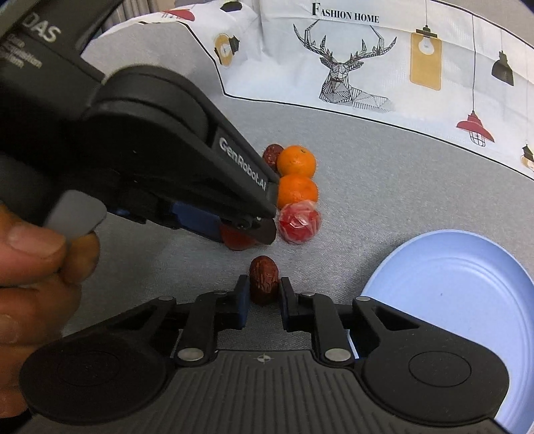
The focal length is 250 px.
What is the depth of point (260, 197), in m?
0.102
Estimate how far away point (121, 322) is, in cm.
6.9
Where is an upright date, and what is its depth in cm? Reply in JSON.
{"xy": [264, 278], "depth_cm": 14.7}
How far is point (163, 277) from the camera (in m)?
0.182
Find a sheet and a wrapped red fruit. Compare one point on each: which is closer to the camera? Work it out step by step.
Sheet: pixel (383, 60), depth ≈ 33.1 cm
Wrapped red fruit: pixel (299, 222), depth ≈ 17.8 cm
Comparison: 17.8 < 33.1
Closer to the camera: wrapped red fruit
